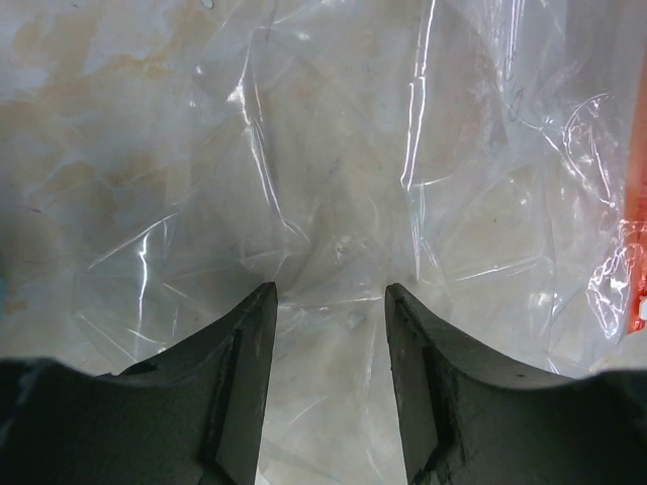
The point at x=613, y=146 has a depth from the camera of 7.9 inches.
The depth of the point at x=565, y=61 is 7.0 inches.
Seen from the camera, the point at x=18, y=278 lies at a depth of 4.8 inches.
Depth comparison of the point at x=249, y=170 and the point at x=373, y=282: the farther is the point at x=373, y=282.
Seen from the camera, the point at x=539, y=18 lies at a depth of 6.6 inches.
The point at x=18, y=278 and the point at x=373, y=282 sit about 4.9 inches from each other.
